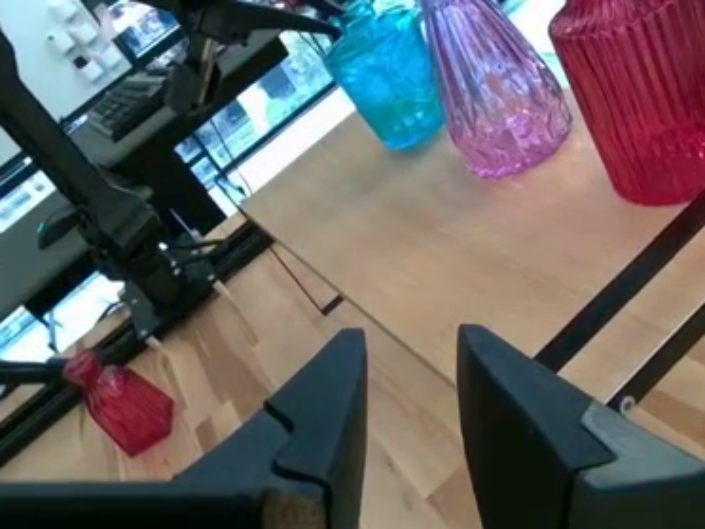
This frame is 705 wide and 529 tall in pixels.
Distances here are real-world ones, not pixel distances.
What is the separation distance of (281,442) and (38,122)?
687 millimetres

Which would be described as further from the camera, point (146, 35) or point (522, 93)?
point (146, 35)

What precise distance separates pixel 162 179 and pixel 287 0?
0.78m

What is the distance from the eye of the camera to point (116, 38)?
2.93m

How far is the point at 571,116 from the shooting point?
0.35 meters

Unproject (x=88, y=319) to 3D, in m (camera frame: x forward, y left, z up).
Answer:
(0.985, 0.423, -0.088)

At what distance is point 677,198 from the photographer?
0.861 feet

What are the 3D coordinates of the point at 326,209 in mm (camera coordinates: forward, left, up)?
(453, 19, 41)

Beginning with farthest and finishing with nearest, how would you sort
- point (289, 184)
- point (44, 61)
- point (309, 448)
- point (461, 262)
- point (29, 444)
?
point (44, 61) → point (29, 444) → point (289, 184) → point (461, 262) → point (309, 448)

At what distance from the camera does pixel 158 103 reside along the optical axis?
1.19 metres

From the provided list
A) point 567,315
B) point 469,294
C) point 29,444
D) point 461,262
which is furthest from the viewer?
point 29,444

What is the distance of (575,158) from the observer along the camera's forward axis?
330 mm

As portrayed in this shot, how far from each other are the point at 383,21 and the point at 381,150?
109mm

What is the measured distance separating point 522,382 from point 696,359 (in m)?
0.35

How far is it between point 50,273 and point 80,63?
2246 millimetres

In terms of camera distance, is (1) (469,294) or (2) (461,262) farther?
(2) (461,262)

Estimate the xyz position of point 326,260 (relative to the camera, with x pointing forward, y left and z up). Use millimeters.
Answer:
(397, 16, 3)

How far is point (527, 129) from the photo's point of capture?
1.113 feet

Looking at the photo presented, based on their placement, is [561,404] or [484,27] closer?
[561,404]

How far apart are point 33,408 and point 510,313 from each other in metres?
0.73

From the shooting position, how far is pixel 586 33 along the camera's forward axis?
232mm

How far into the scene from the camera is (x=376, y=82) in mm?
403

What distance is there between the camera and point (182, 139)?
3.722 feet
